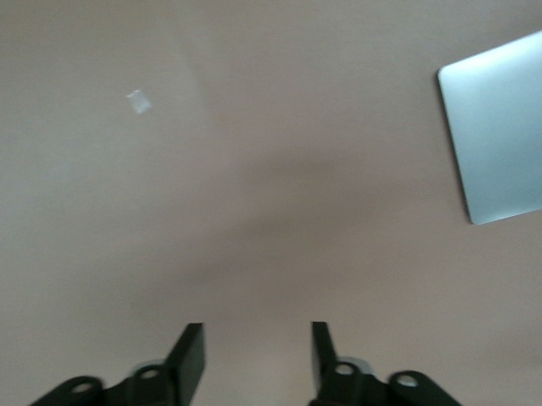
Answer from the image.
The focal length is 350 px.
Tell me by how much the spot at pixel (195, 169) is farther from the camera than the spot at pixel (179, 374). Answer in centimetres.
38.4 centimetres
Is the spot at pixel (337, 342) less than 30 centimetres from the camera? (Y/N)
N
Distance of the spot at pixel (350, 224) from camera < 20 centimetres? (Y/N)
N
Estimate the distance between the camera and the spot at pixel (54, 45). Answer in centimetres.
48.3 centimetres
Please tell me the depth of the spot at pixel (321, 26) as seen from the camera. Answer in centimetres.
42.0 centimetres
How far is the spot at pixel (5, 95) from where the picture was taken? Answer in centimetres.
52.0 centimetres
